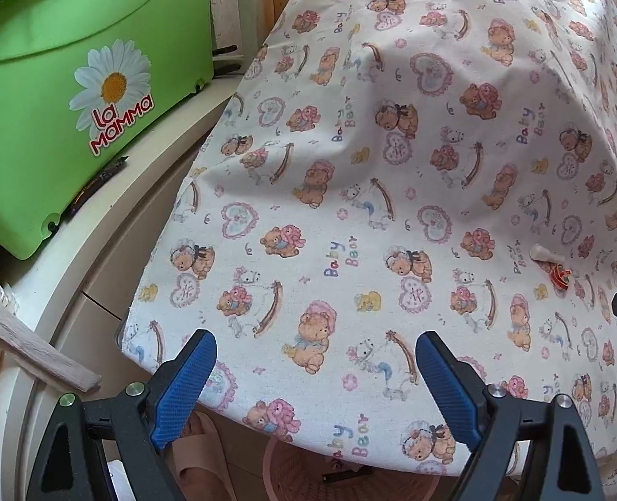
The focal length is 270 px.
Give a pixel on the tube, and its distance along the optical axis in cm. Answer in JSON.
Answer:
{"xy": [545, 254], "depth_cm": 18.9}

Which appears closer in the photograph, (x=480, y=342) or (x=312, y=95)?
(x=480, y=342)

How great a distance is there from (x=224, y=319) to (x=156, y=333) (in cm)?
5.4

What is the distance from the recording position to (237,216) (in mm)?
223

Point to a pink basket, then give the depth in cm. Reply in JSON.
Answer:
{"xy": [351, 489], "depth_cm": 37.0}

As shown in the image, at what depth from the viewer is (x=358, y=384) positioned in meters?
0.150

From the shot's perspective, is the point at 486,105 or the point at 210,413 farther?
the point at 210,413

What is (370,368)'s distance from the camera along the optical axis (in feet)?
0.511

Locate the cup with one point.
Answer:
(560, 275)

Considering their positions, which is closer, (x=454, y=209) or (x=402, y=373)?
(x=402, y=373)

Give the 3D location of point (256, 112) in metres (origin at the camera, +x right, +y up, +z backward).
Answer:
(-0.055, 0.143, -0.254)

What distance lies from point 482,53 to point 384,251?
18.5 centimetres

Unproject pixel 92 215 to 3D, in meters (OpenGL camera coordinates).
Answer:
(-0.220, 0.037, -0.211)

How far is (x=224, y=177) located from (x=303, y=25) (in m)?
0.196

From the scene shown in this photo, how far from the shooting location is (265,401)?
144 mm

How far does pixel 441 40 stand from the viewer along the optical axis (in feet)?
0.478

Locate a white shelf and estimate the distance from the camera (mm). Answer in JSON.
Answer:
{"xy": [139, 184], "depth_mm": 244}

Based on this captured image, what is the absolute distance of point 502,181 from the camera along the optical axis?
0.597 ft

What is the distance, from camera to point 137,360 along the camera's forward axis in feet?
0.508

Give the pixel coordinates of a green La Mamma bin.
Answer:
(73, 96)

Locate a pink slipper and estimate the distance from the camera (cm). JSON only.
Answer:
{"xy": [199, 451], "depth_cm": 38.9}

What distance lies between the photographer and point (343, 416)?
13.8cm

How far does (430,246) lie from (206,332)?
0.181 metres
